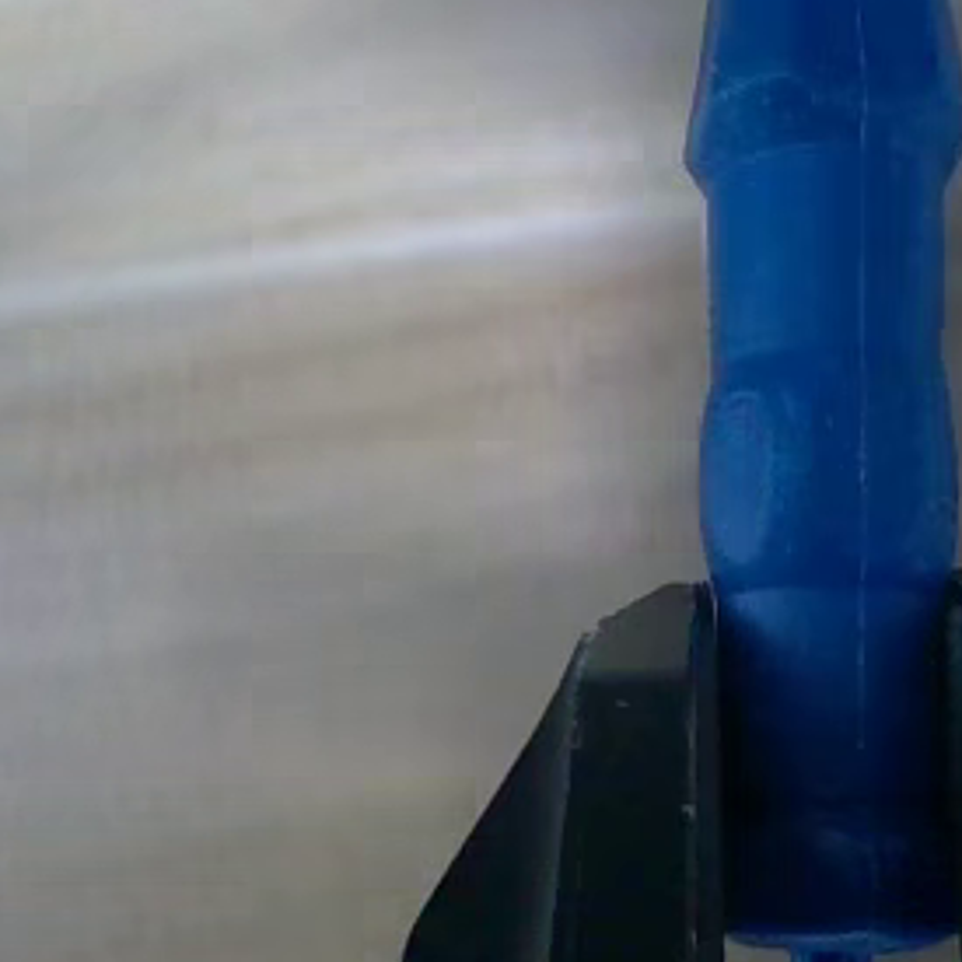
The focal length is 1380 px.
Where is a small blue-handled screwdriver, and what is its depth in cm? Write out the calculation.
Location: (827, 481)
Opposite edges: (706, 549), (958, 555)
Size in pixels = √((958 − 706)² + (555 − 549)²) = 252 px
Physical size ≈ 1.7 cm
Depth = focal length × physical size ÷ size in pixels = 1380 × 1.7 ÷ 252 = 9.3 cm
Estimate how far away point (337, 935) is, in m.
0.11
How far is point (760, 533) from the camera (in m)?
0.09
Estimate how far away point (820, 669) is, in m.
0.09
